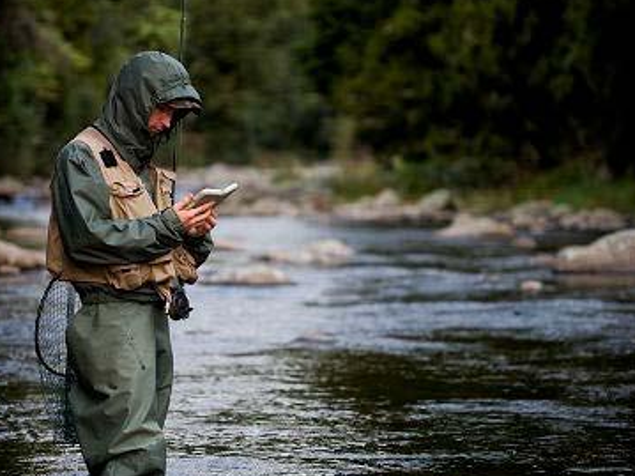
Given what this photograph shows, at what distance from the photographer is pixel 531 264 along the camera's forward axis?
27.2 m

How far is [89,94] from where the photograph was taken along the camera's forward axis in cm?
7620

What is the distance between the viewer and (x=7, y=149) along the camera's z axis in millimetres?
62047

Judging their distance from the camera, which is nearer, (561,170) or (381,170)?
(561,170)

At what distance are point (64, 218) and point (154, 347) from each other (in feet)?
2.50

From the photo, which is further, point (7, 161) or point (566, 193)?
point (7, 161)

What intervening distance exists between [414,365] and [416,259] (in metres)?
13.7

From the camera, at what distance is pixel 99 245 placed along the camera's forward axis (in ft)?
28.9

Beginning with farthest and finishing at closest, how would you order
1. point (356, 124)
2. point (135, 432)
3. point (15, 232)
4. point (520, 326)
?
point (356, 124), point (15, 232), point (520, 326), point (135, 432)

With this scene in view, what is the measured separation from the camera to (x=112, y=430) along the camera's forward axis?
892 cm

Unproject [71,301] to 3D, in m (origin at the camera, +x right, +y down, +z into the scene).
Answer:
(-1.19, 0.31, 9.49)

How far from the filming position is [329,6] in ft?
222

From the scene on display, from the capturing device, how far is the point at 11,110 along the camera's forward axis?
56.5 meters

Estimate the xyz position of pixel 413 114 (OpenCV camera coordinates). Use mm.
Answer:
(2547, -3303, 52609)

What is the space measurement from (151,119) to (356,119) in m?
50.3

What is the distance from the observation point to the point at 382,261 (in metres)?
28.9

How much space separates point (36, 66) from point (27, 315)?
42.7 metres

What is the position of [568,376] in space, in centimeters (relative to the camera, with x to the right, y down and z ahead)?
(185, 101, 1453)

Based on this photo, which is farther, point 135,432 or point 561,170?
point 561,170

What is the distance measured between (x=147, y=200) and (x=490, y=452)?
2.77 metres

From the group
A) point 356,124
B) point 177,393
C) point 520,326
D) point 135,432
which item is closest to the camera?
point 135,432

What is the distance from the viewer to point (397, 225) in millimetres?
42050

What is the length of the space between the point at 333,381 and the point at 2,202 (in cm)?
3890
